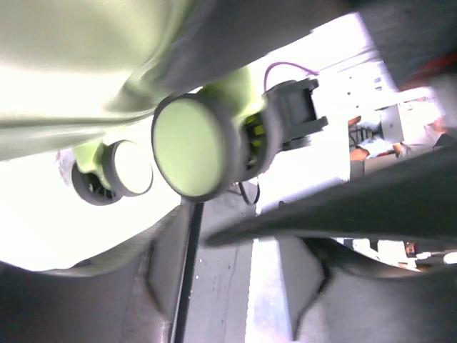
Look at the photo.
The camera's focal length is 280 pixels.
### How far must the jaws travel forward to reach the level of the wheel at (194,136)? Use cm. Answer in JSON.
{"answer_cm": 1.3}

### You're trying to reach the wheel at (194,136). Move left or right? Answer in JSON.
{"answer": "left"}

